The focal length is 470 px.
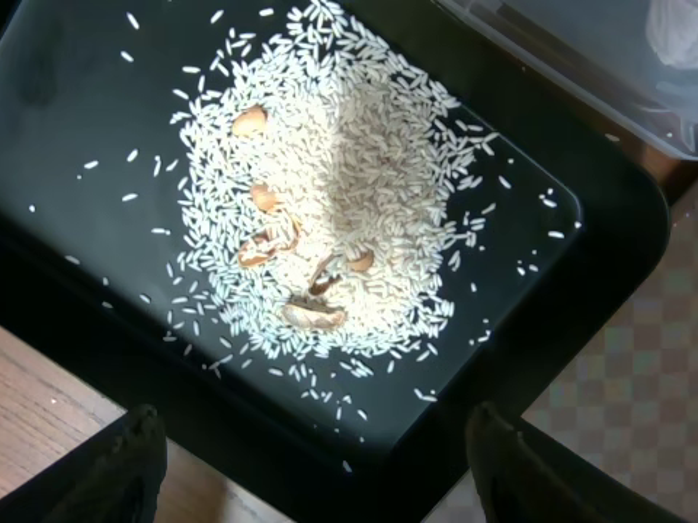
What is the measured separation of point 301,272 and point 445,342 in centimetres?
7.3

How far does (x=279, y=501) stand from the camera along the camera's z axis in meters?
0.191

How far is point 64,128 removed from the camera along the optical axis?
194mm

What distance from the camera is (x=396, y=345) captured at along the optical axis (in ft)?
0.718

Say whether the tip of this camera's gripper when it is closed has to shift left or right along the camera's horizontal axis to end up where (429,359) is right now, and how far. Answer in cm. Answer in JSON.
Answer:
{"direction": "right", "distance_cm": 4.5}

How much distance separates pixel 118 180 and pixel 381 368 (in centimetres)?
14.5

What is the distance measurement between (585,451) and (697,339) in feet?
0.235

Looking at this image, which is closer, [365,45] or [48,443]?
[365,45]

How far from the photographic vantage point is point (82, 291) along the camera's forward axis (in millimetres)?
207

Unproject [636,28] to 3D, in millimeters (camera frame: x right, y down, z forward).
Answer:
(108, -89, 187)

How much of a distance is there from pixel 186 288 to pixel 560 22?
0.188 metres

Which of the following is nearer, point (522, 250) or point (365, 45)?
point (365, 45)

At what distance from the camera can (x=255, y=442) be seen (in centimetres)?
21.1

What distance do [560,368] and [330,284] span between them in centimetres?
9.6

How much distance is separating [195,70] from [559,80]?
0.148m

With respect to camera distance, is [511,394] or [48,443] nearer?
[511,394]

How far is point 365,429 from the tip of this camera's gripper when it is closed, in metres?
0.141

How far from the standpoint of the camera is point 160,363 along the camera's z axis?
0.686ft

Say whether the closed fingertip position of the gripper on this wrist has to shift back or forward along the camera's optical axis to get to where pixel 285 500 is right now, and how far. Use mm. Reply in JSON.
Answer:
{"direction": "forward", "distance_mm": 98}

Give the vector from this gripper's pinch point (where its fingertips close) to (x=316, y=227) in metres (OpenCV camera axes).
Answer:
(-0.006, -0.049, 0.109)

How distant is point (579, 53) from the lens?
0.629 ft

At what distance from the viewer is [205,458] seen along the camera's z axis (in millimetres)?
182

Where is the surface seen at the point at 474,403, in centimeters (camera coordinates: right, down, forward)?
(5.5, 6.3, 21.5)

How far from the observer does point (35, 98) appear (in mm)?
191

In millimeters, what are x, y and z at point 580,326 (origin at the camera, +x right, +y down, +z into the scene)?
(88, 25, 187)
